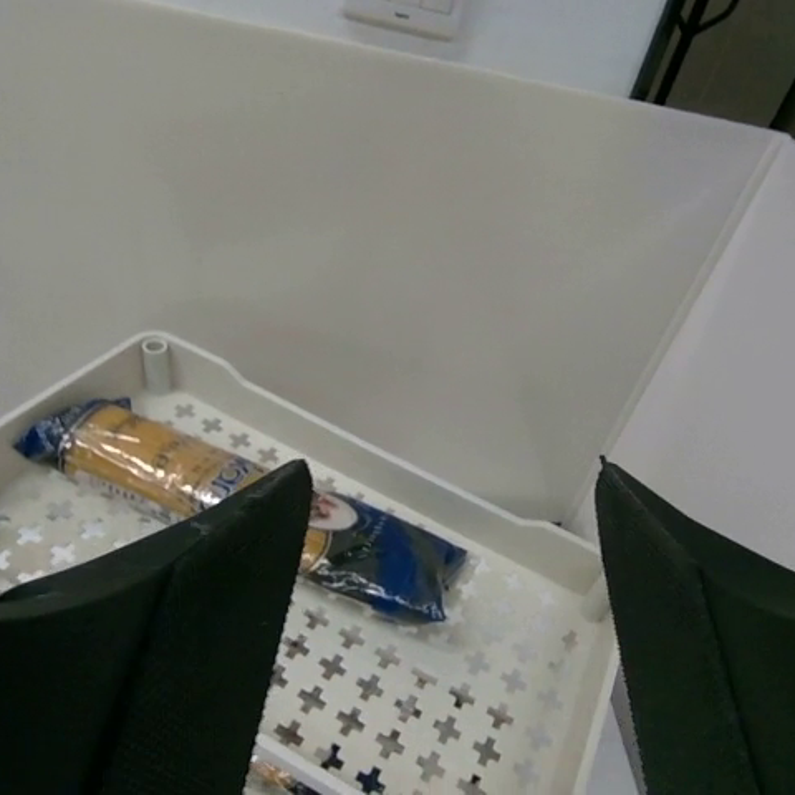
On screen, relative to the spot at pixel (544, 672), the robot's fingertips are higher.
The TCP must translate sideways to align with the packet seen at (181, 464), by 18.1 centimetres left.
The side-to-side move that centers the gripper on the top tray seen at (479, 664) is 0.7 centimetres right.
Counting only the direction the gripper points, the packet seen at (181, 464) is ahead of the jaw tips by 14.5 centimetres.
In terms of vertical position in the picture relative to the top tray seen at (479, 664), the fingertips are further up.
